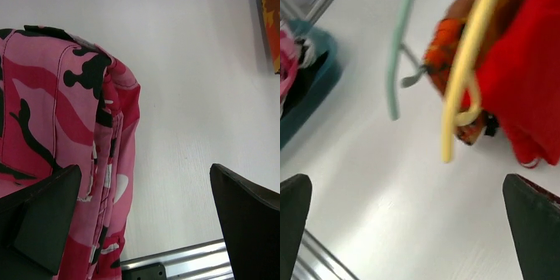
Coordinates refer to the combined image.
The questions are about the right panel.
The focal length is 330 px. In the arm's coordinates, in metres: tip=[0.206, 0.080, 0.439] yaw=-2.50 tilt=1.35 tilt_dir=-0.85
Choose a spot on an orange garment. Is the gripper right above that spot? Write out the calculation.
Orange garment: at (448, 60)
Spot straight below the gripper: (498, 266)
Offset right in the picture ≈ -0.004 m
Offset up in the picture ≈ 0.183 m
Picture right, in the arm's axes = (cos(yaw), sin(yaw)) = (cos(-2.50), sin(-2.50)) = (-0.801, -0.598)
Picture up, in the arm's axes = (-sin(yaw), cos(yaw)) = (0.598, -0.801)
Move = offset right · picture right + offset up · picture up = -0.004 · (-0.801, -0.598) + 0.183 · (0.598, -0.801) = (0.113, -0.144) m
Goal = tip + move = (0.206, 0.080) + (0.113, -0.144) = (0.319, -0.064) m
Length of the move = √(0.113² + (-0.144)²) = 0.183 m
Lined up (within 0.02 m)? 0.183 ≥ 0.02, so no
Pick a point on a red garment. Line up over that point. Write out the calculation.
Red garment: at (556, 60)
Spot straight below the gripper: (498, 266)
Offset right in the picture ≈ 0.103 m
Offset up in the picture ≈ 0.174 m
Picture right, in the arm's axes = (cos(yaw), sin(yaw)) = (cos(-2.50), sin(-2.50)) = (-0.801, -0.598)
Picture up, in the arm's axes = (-sin(yaw), cos(yaw)) = (0.598, -0.801)
Move = offset right · picture right + offset up · picture up = 0.103 · (-0.801, -0.598) + 0.174 · (0.598, -0.801) = (0.022, -0.201) m
Goal = tip + move = (0.206, 0.080) + (0.022, -0.201) = (0.228, -0.121) m
Length of the move = √(0.022² + (-0.201)²) = 0.202 m
Already lined up (within 0.02 m)? 0.202 ≥ 0.02, so no
